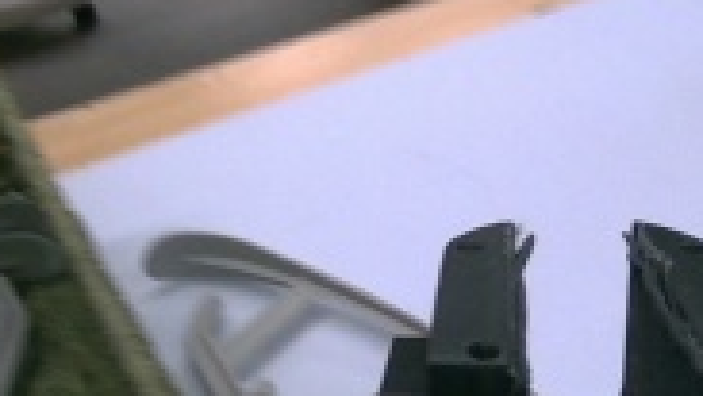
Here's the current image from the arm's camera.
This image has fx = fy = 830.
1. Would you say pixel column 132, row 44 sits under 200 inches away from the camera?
yes
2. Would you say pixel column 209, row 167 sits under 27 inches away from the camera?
yes
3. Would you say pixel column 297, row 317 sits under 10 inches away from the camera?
no
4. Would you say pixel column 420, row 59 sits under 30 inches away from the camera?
yes
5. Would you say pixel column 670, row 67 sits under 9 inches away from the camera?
no
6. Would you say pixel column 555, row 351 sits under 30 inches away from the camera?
yes
